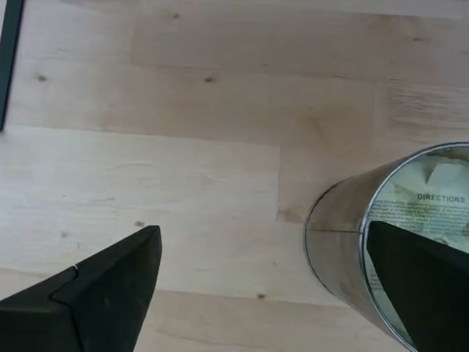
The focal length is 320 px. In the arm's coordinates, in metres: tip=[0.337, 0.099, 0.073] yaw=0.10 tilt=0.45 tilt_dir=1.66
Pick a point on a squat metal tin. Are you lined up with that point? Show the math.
Squat metal tin: at (450, 210)
Spot straight below the gripper: (249, 225)
Offset right in the picture: about 0.075 m
Offset up in the picture: about 0.008 m
Picture right, in the arm's axes = (cos(yaw), sin(yaw)) = (cos(0.10), sin(0.10)) = (0.995, 0.100)
Picture up, in the arm's axes = (-sin(yaw), cos(yaw)) = (-0.100, 0.995)
Move = offset right * picture right + offset up * picture up = 0.075 * (0.995, 0.100) + 0.008 * (-0.100, 0.995) = (0.074, 0.015) m
Goal = tip + move = (0.337, 0.099) + (0.074, 0.015) = (0.411, 0.114) m
Length of the move = sqrt(0.074^2 + 0.015^2) = 0.076 m
Lined up (within 0.02 m)? 0.076 >= 0.02, so no
